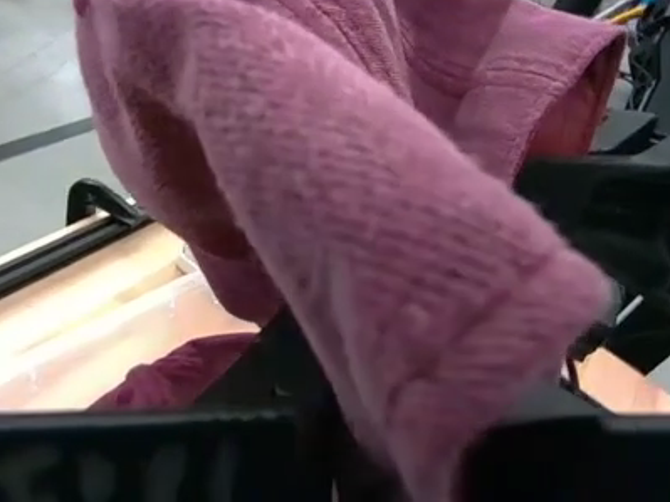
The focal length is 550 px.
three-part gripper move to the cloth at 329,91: 1 centimetre left; 4 centimetres up; 2 centimetres back
